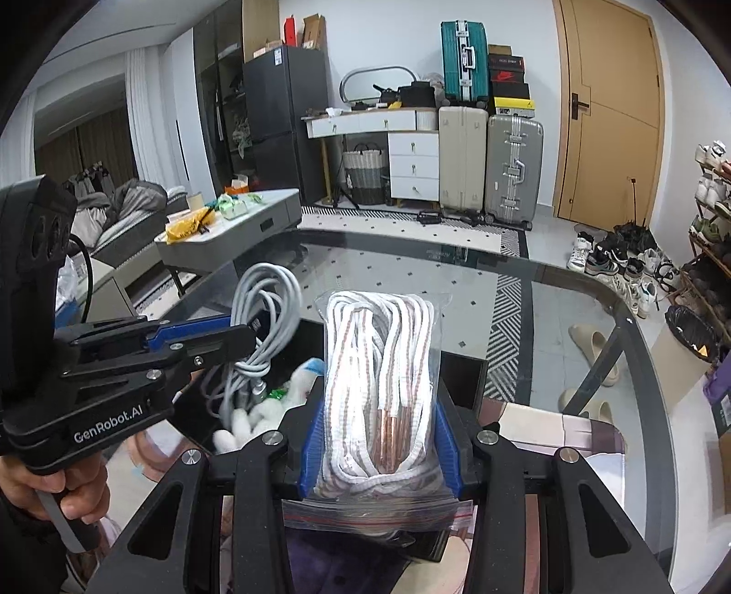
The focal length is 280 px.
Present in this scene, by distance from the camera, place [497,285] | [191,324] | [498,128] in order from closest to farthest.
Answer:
[191,324] → [497,285] → [498,128]

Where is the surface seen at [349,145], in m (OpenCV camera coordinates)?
(-0.254, -1.476, 2.085)

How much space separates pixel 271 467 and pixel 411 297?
0.308 feet

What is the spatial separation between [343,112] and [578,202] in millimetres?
1902

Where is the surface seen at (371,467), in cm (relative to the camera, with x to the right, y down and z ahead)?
(-0.3, 5.6, 9.3)

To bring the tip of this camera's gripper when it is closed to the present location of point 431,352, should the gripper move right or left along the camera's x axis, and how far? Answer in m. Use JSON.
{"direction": "right", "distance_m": 0.021}

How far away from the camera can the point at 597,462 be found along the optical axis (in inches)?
6.10

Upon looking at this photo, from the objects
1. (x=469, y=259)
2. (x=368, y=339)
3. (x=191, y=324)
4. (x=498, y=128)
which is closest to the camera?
(x=368, y=339)

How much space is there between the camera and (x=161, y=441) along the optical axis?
18.8cm

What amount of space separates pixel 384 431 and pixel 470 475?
0.040 meters

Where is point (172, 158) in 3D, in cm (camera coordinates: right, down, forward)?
(-250.0, -191.2, 228.2)

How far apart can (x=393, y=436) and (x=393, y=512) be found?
0.037 metres

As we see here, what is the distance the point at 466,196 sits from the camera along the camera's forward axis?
1650 mm

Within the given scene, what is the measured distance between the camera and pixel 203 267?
0.946 meters

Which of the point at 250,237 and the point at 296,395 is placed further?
the point at 250,237

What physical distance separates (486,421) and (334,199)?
224.4 cm

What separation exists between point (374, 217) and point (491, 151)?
896mm

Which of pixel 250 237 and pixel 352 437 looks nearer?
pixel 352 437

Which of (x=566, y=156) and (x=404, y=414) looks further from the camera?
(x=566, y=156)

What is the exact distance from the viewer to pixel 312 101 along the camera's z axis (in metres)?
1.718

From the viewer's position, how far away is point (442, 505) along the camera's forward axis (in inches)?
3.73

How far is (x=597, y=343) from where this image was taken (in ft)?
0.949

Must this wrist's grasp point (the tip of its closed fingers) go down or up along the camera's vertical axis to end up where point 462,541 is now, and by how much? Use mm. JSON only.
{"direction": "down", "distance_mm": 111}

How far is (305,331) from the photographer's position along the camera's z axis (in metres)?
0.206

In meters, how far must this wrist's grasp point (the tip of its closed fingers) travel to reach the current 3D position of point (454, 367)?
0.063

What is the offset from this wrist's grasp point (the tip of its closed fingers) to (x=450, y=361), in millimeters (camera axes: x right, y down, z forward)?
(44, -9, 41)

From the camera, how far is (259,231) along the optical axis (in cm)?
105.6
